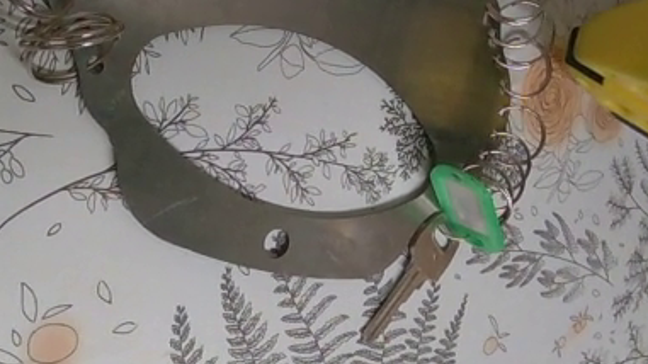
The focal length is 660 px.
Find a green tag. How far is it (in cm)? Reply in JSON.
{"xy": [468, 213], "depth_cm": 23.4}
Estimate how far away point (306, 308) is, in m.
0.214
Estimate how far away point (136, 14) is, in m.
0.166
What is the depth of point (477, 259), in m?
0.257
